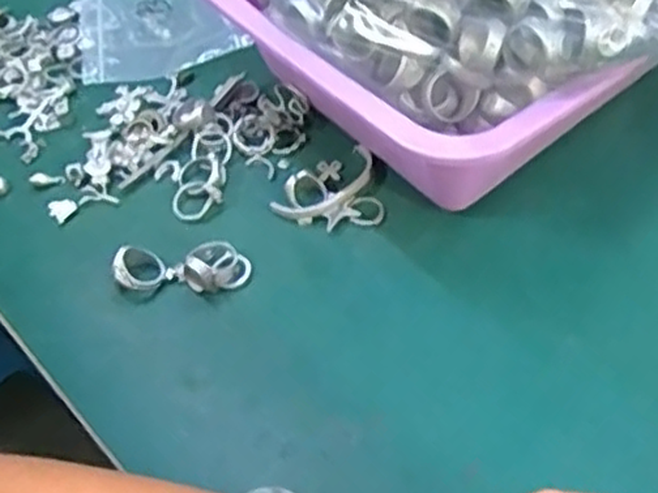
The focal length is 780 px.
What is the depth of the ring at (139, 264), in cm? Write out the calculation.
Edge pixels: (111, 269), (167, 269)
Physical size ≈ 2.9 cm
Size in pixels = 167 - 111 = 56 px
Distance = focal length × physical size / size in pixels = 780 × 2.9 / 56 = 40.4 cm
